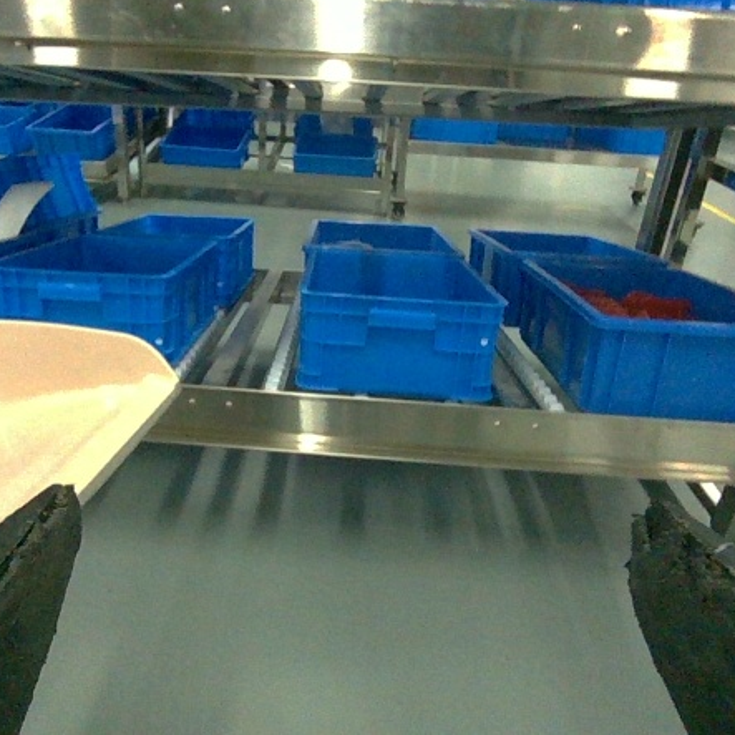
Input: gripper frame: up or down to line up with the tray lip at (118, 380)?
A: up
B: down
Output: B: down
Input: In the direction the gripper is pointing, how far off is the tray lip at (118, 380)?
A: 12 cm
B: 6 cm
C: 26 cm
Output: C: 26 cm
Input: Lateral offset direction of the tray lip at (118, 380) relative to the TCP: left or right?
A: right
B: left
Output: B: left
